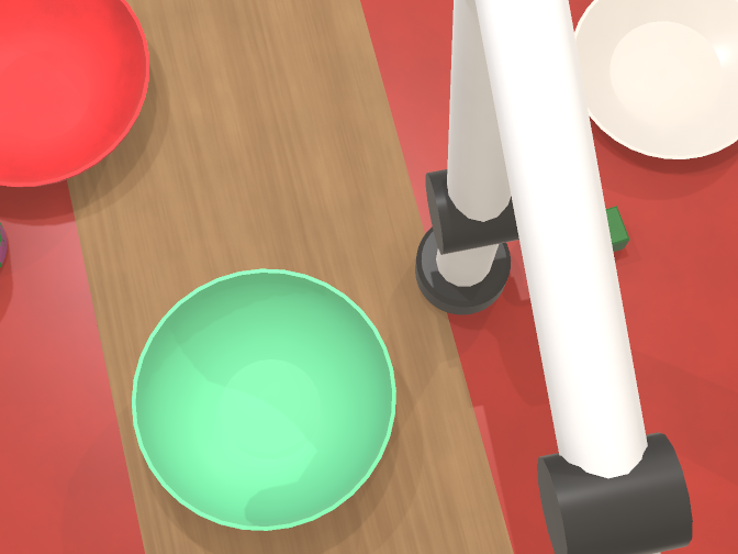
Prompt: how far is the bowl @ (26, 86) from the point at (130, 364) in real life
[cm]
Response: 25.6cm.

Prompt: Range to the plate @ (673, 73) (cm)?
Response: 111.2cm.

Prompt: Check whether the distance from the camera to the bowl @ (26, 86) is below 270cm. Reply YES or NO.
Response: YES.

Prompt: Is the point at (444, 546) out past 240cm from the camera? Reply YES or NO.
Response: NO.

Prompt: Quick check: how far is the plate @ (673, 73) from the point at (298, 61) (cm)?
Response: 32.1cm.

